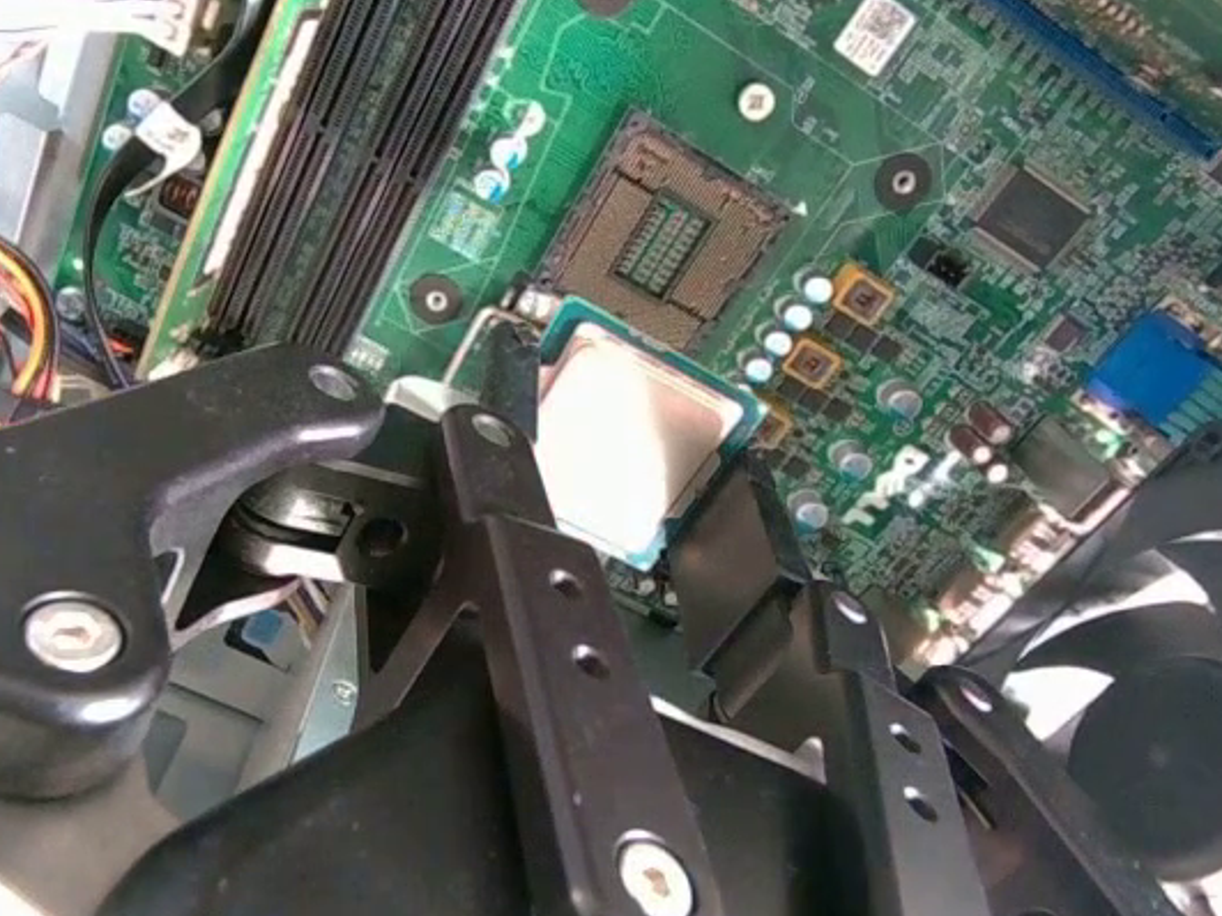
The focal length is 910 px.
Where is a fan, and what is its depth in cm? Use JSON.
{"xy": [1177, 733], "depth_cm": 14.5}
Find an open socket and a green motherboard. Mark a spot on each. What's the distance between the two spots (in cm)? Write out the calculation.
Open socket: at (668, 229), depth ≈ 20.0 cm
Green motherboard: at (970, 86), depth ≈ 18.6 cm
Difference across the image ≈ 6.6 cm
Depth difference = 20.0 - 18.6 = 1.4 cm
Straight-line distance = sqrt(difference across the image^2 + depth difference^2) = sqrt(6.6^2 + 1.4^2) = 6.7 cm
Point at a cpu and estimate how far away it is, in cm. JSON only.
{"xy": [629, 420], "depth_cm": 14.5}
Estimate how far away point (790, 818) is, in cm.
8.4
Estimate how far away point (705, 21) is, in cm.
18.1
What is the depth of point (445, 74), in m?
0.182
